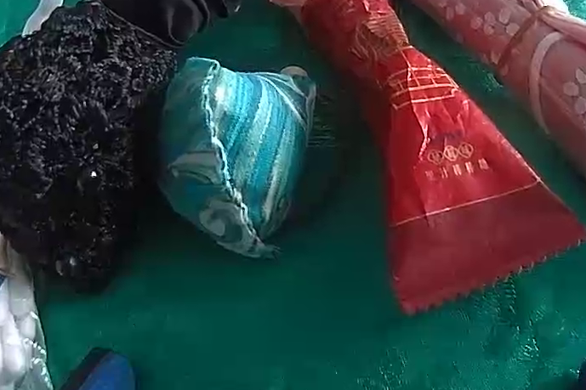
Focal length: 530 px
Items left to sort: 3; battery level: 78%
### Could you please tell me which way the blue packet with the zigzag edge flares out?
It's red, not blue; it flares downward.

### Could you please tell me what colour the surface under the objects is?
The surface is green.

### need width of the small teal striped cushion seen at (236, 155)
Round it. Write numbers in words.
Three centimetres

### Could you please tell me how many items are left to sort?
3 items.

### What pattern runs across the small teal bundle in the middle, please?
Stripes.

